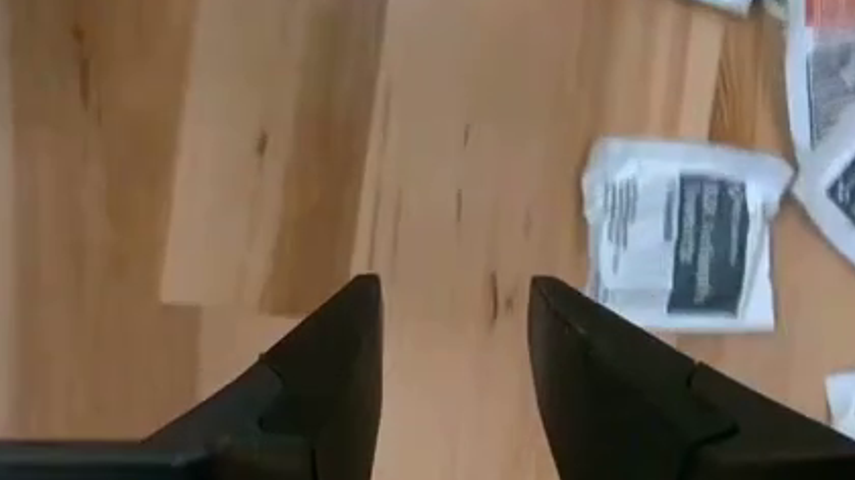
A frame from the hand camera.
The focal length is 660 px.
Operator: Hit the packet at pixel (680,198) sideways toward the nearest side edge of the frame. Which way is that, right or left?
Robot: right
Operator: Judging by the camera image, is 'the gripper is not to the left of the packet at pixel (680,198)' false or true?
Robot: false
